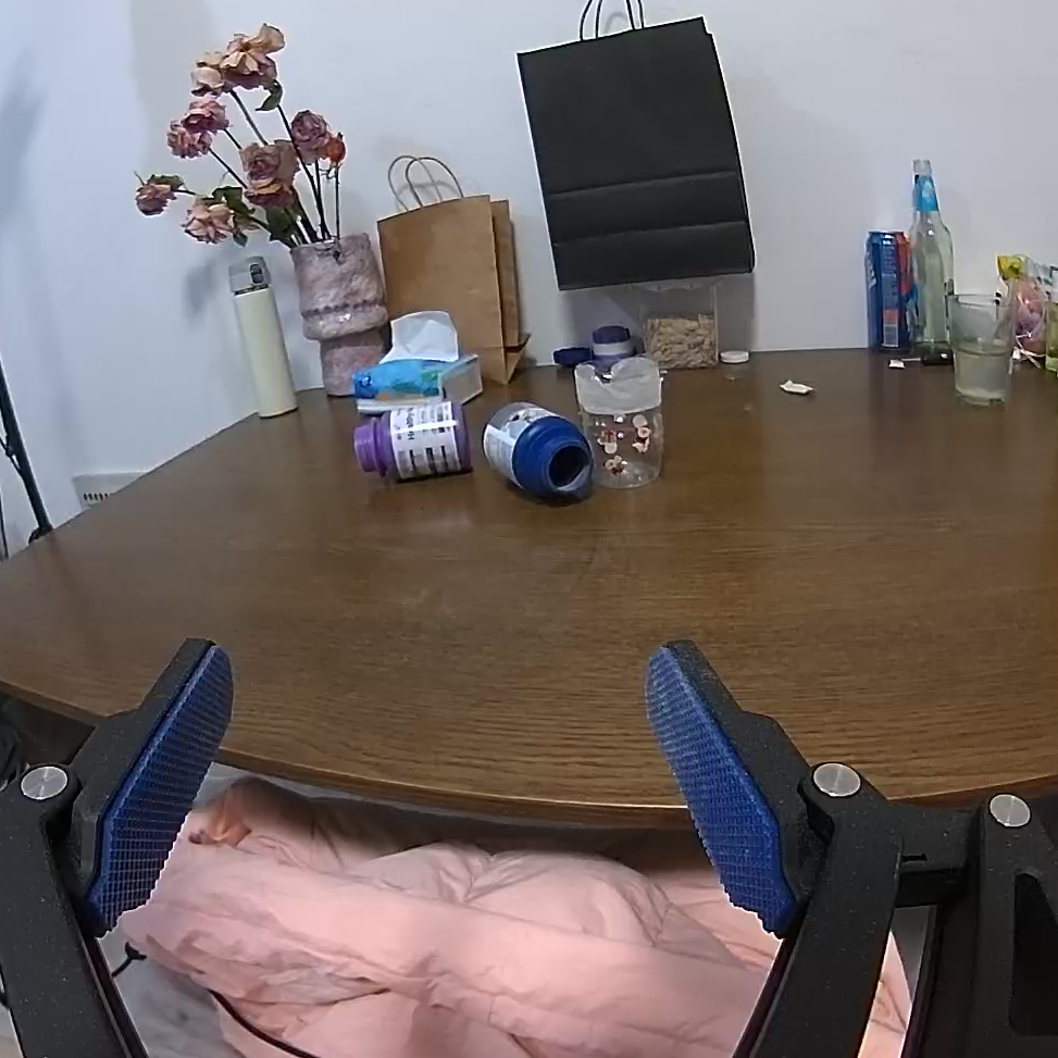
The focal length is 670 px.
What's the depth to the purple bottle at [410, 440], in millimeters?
Roughly 580 millimeters from the viewpoint.
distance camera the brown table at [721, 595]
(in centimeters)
Looks like 34.7 centimeters.
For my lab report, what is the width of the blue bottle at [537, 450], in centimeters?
I'd say 6.6 centimeters.
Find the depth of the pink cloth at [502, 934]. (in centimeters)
The pink cloth at [502, 934] sits about 22.1 centimeters away.
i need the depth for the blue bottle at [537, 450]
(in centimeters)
48.6 centimeters, roughly.
